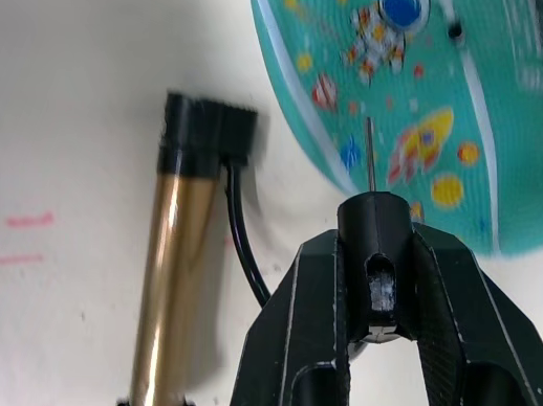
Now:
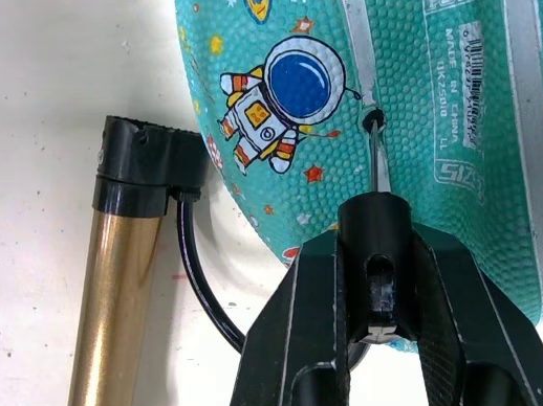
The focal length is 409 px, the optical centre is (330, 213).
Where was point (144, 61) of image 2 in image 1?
[195, 47]
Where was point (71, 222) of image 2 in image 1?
[135, 193]
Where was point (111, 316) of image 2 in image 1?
[173, 272]
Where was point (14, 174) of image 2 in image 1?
[87, 151]
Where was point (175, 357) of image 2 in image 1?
[226, 318]
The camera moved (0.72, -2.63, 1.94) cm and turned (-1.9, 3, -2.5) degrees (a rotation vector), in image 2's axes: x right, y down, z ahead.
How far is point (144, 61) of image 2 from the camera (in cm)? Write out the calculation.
In image 1: (195, 47)
Lens distortion: small
Corrected for the turn = (195, 47) rotated by (1.9, -3, 2.5) degrees = (177, 21)
Shift in y = 21 - 61 = -40 px
Pixels from centre = 21 - 213 = -192 px
Depth = (focal length * move down - pixels from centre * move ahead) / shift = (409 * (-2.63) - (-192) * 1.94) / (-40) = (-1075.67 - (-372.48)) / (-40) = -703.19 / (-40) = 17.6 cm
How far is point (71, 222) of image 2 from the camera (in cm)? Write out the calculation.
In image 1: (135, 193)
Lens distortion: small
Corrected for the turn = (135, 193) rotated by (1.9, -3, 2.5) degrees = (109, 169)
Shift in y = 169 - 222 = -53 px
Pixels from centre = 169 - 213 = -44 px
Depth = (focal length * move down - pixels from centre * move ahead) / shift = (409 * (-2.63) - (-44) * 1.94) / (-53) = (-1075.67 - (-85.36)) / (-53) = -990.31 / (-53) = 18.7 cm
